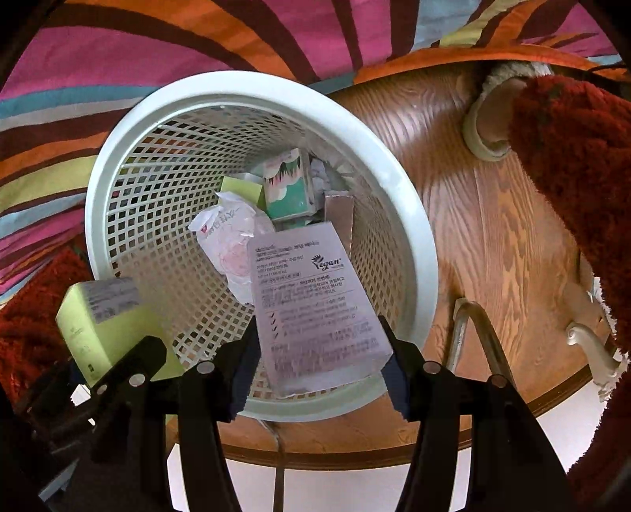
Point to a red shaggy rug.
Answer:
(572, 177)

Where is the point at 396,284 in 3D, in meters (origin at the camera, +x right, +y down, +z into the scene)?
(0.047, 0.015, 0.141)

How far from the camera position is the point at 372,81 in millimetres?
249

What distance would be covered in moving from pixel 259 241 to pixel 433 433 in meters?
0.11

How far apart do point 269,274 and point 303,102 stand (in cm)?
7.8

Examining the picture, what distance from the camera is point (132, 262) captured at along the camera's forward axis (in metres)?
0.17

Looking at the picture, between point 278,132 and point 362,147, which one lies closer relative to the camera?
point 362,147

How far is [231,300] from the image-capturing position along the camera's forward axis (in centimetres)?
27.5

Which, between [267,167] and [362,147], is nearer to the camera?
[362,147]

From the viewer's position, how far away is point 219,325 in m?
0.24

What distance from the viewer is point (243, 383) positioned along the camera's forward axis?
78 mm

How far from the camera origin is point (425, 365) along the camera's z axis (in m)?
0.07

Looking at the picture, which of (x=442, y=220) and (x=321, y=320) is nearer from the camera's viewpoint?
(x=321, y=320)

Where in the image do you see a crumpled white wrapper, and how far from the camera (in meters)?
[228,236], 0.235 meters

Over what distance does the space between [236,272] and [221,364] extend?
0.17 metres

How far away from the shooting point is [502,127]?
17.7cm

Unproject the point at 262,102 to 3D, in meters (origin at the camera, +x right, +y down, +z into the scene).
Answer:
(-0.026, -0.069, 0.088)

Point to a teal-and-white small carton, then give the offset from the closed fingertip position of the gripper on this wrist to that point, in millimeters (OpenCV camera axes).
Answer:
[288,185], offset (-35, -114, 113)

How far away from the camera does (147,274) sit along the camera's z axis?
191 millimetres

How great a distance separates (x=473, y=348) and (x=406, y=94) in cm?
48.3
